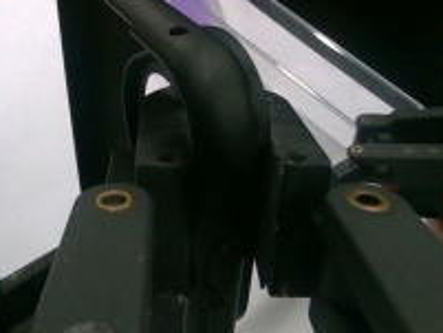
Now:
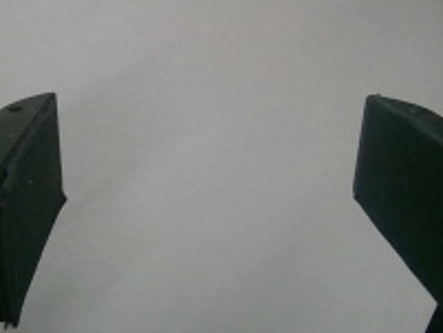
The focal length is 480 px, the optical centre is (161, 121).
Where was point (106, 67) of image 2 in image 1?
out of view
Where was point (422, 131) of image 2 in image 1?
on the gripper
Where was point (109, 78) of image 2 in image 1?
out of view
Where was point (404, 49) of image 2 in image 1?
out of view
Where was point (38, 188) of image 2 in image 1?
on the gripper
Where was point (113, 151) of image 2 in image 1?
out of view
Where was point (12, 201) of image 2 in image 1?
on the gripper
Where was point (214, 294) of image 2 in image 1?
out of view
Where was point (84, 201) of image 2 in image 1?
out of view
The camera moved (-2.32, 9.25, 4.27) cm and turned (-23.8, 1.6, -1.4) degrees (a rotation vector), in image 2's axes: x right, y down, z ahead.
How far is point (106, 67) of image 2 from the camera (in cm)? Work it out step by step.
Same point in image 1: out of view, so can't triangulate
Depth by eye ≈ 18.1 cm
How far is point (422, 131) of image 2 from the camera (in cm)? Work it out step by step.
Same point in image 1: it moves with the camera, so can't triangulate
Depth by eye ≈ 8.6 cm
